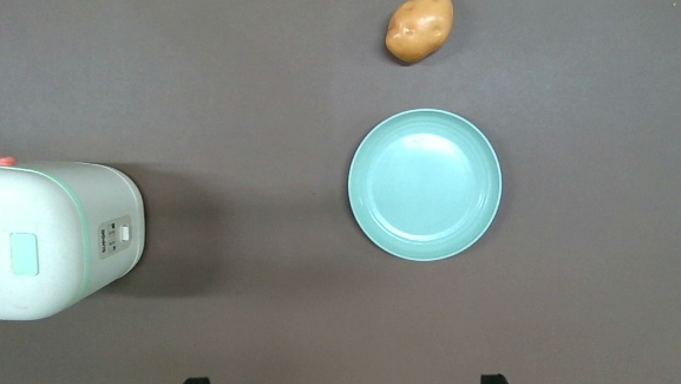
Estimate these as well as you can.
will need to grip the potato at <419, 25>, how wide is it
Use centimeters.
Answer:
About 9.1 centimeters
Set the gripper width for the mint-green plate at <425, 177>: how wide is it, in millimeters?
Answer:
About 198 millimeters
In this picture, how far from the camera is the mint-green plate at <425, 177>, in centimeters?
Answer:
About 60.6 centimeters
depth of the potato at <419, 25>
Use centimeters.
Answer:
About 52.9 centimeters
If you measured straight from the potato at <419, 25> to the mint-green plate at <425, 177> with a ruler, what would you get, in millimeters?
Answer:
About 189 millimeters
